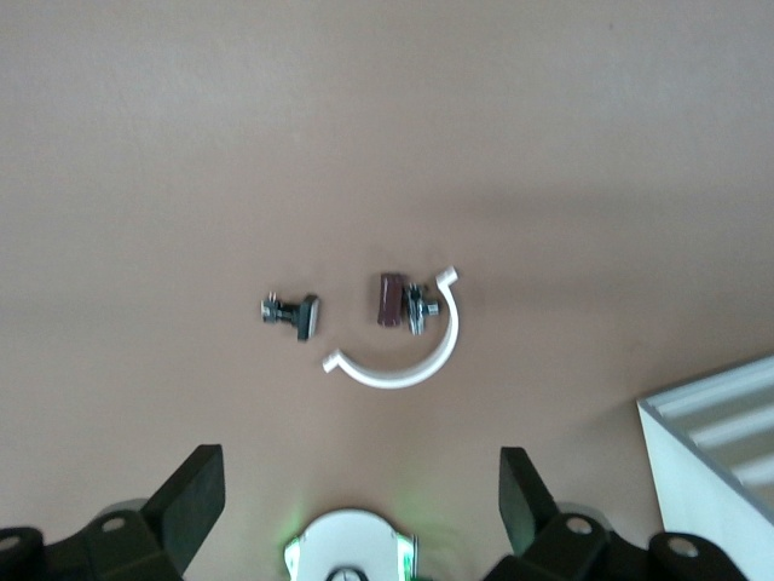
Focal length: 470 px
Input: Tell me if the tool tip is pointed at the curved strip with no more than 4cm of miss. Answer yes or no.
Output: no
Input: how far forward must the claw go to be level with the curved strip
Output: 41.7cm
